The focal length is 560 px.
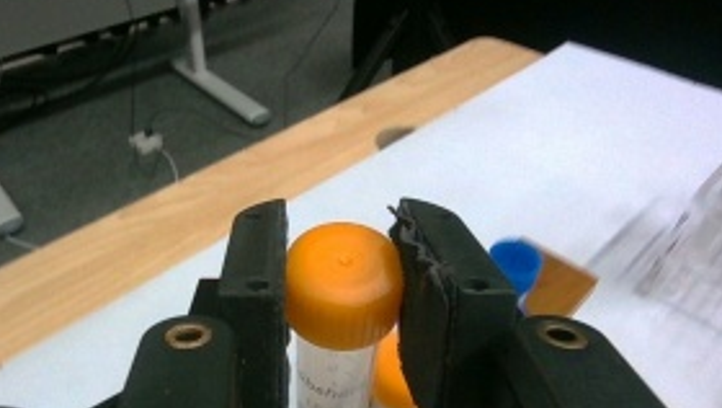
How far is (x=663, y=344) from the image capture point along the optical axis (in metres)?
0.322

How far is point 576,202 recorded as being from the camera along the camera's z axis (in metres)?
0.415

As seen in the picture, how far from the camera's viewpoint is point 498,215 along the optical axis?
399 mm

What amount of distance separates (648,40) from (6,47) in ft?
4.891

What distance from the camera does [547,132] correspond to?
1.597ft

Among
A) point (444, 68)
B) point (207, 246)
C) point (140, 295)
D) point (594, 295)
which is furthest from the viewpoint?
point (444, 68)

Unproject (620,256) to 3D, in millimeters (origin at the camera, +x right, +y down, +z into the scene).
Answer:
(161, 34, 373)

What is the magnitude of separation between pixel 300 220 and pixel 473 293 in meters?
0.308

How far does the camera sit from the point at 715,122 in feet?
1.679

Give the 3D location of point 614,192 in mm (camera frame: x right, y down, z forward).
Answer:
(179, -8, 427)

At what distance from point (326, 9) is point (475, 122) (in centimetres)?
198.8

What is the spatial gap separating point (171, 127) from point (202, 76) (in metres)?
0.246

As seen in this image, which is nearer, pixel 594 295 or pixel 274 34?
pixel 594 295

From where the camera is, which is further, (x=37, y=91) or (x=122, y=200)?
(x=37, y=91)

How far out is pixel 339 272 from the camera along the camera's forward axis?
0.088 metres

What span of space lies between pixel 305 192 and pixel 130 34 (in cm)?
191.8

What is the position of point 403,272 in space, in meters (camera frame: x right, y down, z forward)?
(0.007, 0.011, 0.094)

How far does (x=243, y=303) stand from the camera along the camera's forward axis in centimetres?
7.5

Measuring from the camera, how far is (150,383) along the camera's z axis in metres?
0.060

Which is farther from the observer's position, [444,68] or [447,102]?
[444,68]

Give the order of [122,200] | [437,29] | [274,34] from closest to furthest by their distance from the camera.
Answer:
[122,200] < [437,29] < [274,34]

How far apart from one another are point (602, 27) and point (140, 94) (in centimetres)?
129.7

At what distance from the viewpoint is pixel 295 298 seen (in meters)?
0.087
